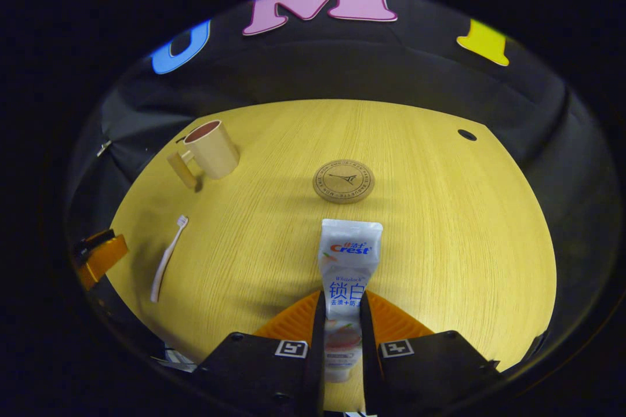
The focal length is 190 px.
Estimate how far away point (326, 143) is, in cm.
34.2
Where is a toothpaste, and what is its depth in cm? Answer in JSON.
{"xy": [341, 278], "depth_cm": 12.4}
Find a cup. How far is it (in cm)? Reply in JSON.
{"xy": [210, 146], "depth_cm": 22.4}
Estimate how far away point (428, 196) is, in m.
0.271
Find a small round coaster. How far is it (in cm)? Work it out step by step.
Location: (344, 177)
Edge pixels: (313, 181), (374, 181)
Size in pixels = 374 - 313 = 61 px
Real size ≈ 9.4 cm
Depth = focal length * real size / size in pixels = 190 * 9.4 / 61 = 29.3 cm
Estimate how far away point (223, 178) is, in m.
0.289
